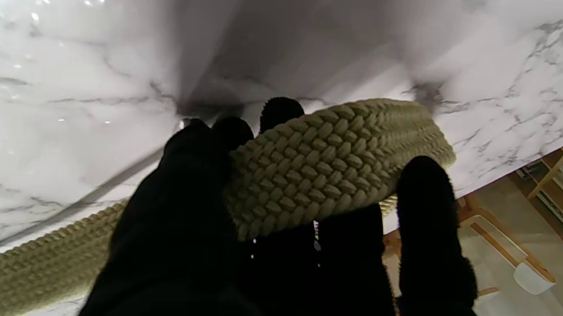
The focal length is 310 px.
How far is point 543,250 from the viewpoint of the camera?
513 millimetres

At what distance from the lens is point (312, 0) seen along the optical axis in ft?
0.311

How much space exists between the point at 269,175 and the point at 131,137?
0.191 feet

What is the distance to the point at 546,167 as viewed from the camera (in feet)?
1.839

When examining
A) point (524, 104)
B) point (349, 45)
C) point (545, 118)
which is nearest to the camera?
point (349, 45)

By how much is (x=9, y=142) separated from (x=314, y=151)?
0.100 meters

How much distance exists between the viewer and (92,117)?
0.348 feet

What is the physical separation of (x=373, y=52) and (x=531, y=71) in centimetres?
12.3

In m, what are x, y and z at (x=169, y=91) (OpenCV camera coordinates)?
(-0.038, -0.023, 0.107)

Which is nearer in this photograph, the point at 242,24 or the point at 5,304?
the point at 242,24

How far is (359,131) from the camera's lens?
9.8 cm

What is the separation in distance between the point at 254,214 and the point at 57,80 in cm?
7.0

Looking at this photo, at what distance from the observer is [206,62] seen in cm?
10.1

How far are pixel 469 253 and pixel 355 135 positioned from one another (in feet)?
1.909

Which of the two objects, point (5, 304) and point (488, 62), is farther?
point (488, 62)

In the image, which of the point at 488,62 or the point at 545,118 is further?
the point at 545,118

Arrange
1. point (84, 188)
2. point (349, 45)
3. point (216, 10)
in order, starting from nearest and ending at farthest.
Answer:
point (216, 10)
point (349, 45)
point (84, 188)

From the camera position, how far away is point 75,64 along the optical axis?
8.9cm

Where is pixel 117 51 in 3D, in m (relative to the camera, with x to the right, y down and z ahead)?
(-0.046, -0.030, 0.089)

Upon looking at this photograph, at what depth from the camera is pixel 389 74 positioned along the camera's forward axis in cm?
13.7

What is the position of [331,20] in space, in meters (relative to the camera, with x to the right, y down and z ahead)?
(0.017, -0.046, 0.103)

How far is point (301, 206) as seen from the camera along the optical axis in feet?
0.320
